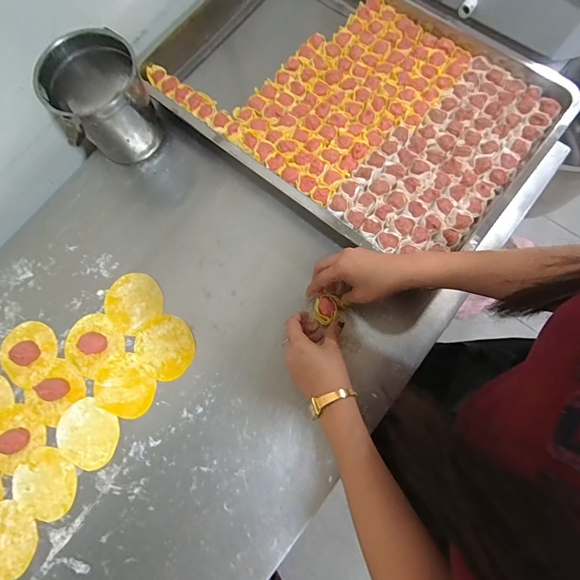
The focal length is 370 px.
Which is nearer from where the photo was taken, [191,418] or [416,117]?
[191,418]

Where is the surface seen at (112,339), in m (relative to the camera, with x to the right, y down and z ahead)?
(-0.253, 0.071, 0.521)

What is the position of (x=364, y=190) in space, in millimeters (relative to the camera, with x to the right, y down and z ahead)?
(107, -143, 530)

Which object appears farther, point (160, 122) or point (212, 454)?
point (160, 122)

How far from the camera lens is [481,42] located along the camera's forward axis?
0.565 meters

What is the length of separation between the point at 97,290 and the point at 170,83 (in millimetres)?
343

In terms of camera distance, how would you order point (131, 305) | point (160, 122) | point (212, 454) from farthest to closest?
point (160, 122)
point (131, 305)
point (212, 454)

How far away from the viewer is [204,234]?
554 millimetres

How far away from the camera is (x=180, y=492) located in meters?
0.471

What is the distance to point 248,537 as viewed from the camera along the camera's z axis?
17.94 inches

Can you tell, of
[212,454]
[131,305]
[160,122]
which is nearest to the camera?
[212,454]

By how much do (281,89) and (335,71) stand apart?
0.091 metres

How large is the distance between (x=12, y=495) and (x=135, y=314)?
0.276m

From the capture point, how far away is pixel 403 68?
570 millimetres

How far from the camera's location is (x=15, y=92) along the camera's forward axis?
1.677ft

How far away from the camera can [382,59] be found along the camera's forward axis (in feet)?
1.907

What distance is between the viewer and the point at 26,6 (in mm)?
465

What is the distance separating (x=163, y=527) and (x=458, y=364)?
0.436 m

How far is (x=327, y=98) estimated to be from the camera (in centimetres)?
57.1

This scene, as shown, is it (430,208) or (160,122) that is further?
(160,122)

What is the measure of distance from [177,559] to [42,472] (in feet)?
0.689

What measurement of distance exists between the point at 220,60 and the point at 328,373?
645 mm

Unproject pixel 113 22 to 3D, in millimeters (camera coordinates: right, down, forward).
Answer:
(-263, -400, 547)
